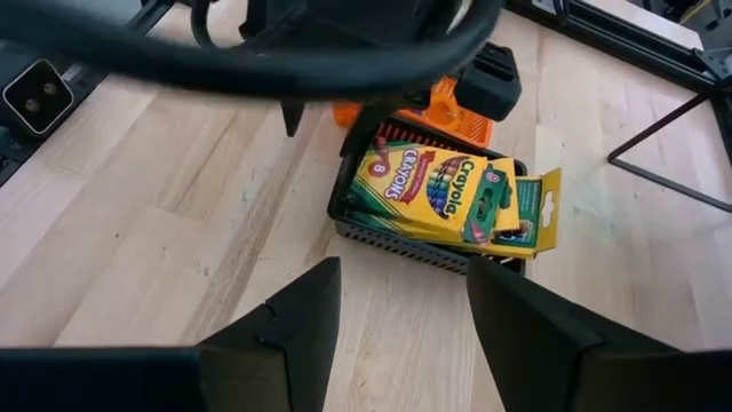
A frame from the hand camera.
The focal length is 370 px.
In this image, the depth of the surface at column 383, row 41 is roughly 12.1 centimeters.
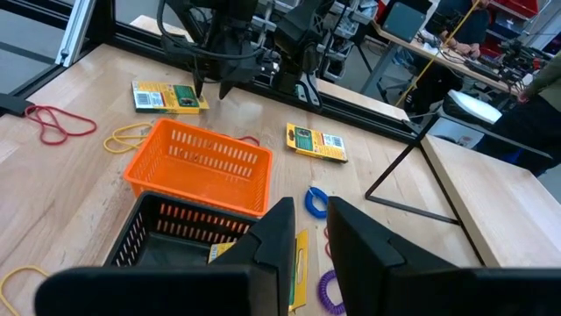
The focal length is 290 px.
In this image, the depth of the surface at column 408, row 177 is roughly 58.2 centimeters.
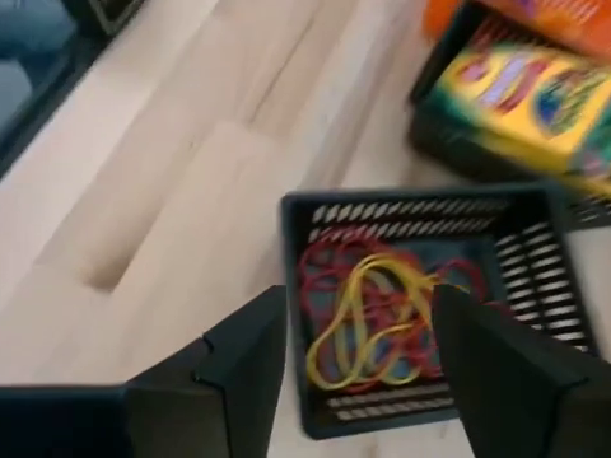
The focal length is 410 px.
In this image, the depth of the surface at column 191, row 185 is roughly 25.9 centimeters.
